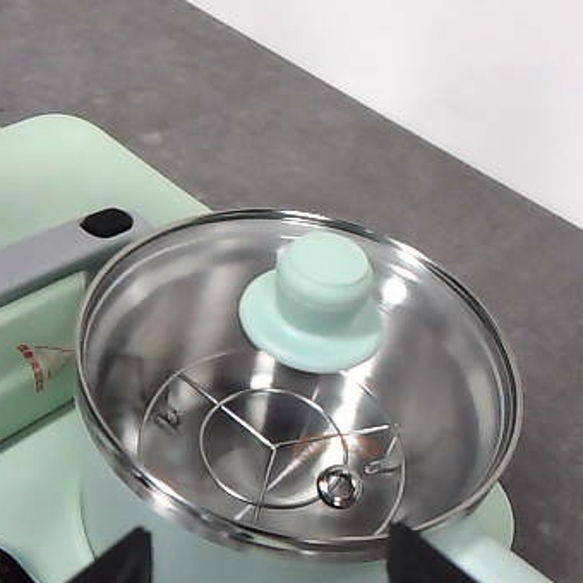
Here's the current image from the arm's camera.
Q1. Does the lid at [259, 450] measure wider than 7 cm across? True or false?
A1. True.

